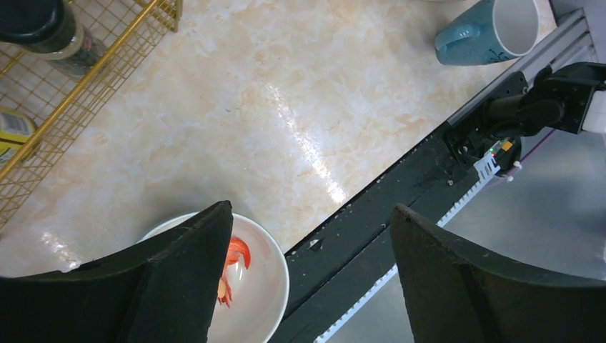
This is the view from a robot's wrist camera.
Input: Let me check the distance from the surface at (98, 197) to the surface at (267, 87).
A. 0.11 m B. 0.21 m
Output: B
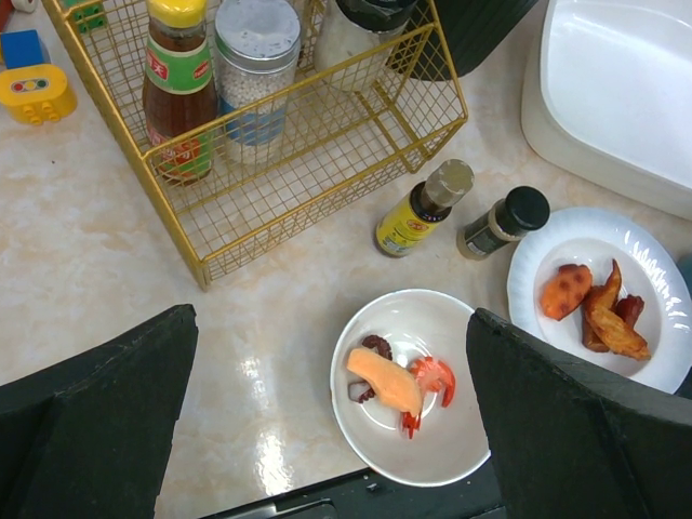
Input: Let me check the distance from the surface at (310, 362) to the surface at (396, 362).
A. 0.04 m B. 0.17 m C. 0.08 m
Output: C
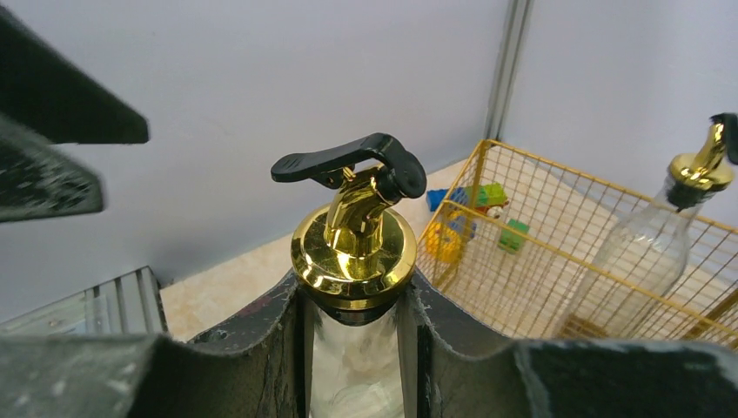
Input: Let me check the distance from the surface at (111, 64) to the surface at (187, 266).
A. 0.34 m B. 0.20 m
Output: A
